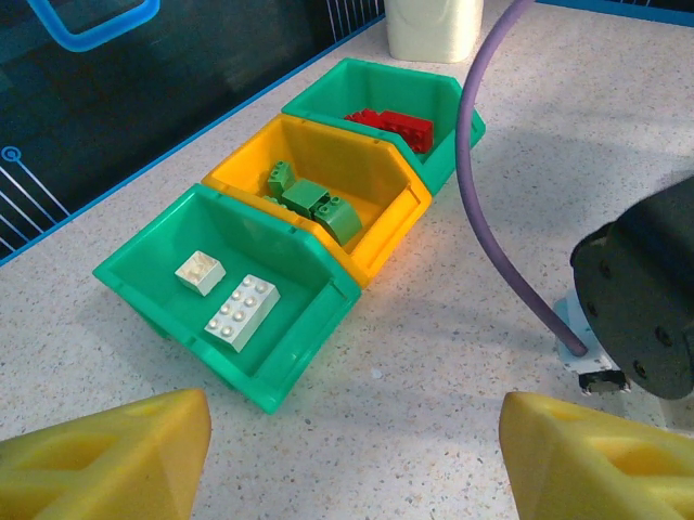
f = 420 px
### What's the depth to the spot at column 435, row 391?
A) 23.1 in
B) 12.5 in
B

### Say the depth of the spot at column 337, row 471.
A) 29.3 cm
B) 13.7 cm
A

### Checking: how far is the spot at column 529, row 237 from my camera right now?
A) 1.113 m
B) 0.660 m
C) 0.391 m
C

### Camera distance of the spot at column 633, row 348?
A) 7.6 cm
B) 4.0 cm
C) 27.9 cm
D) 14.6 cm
D

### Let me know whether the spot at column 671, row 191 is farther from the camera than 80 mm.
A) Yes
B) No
A

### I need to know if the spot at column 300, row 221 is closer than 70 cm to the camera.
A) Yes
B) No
A

